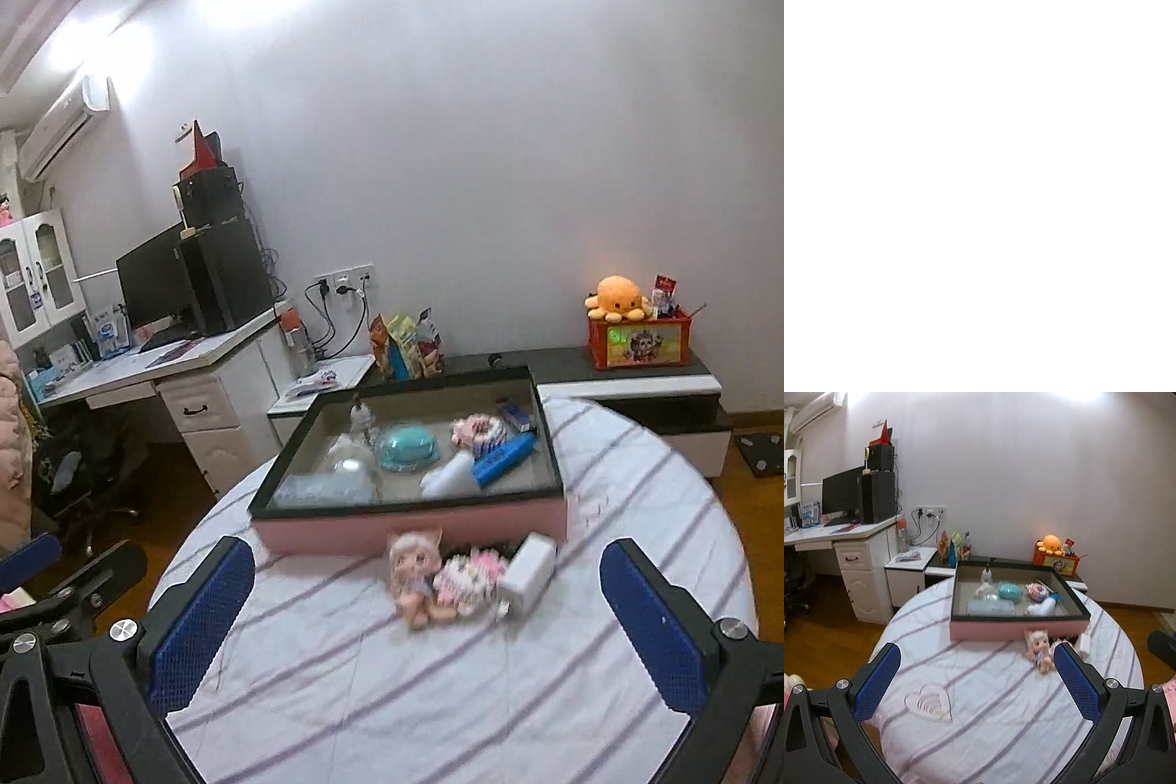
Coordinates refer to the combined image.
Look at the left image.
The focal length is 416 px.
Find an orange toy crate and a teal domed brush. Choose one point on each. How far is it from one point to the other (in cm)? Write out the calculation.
Orange toy crate: at (638, 344), depth ≈ 114.9 cm
Teal domed brush: at (410, 450), depth ≈ 44.1 cm
Gap in the image plane ≈ 73.3 cm
Depth gap = 114.9 − 44.1 = 70.8 cm
Total distance = √(gap in the image plane² + depth gap²) = √(73.3² + 70.8²) = 101.9 cm
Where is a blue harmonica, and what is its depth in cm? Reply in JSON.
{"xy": [515, 415], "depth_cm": 47.5}
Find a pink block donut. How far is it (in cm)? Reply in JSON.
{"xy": [478, 431], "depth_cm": 44.7}
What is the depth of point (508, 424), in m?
0.482
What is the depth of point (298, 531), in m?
0.353
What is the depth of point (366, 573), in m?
0.338
